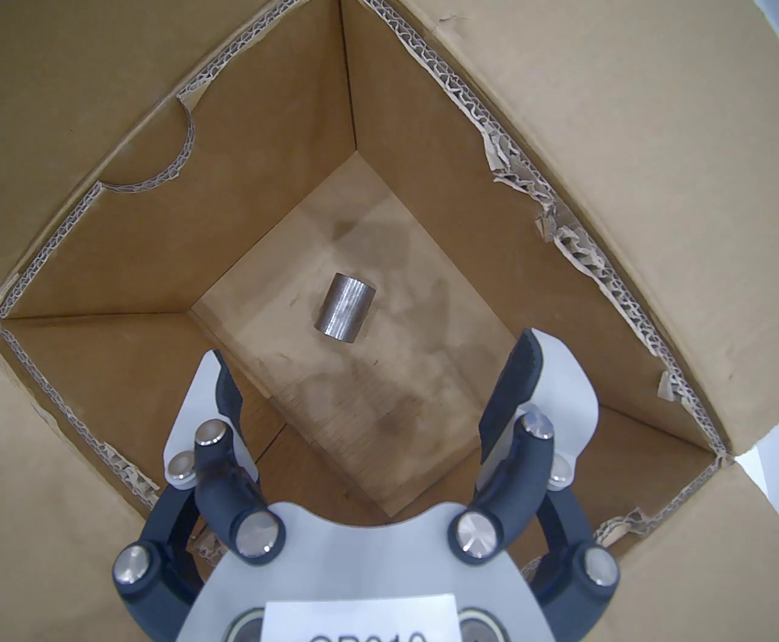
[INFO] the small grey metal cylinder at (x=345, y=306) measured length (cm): 5.3
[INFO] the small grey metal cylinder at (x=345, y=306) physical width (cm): 3.7
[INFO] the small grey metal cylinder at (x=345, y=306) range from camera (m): 0.243
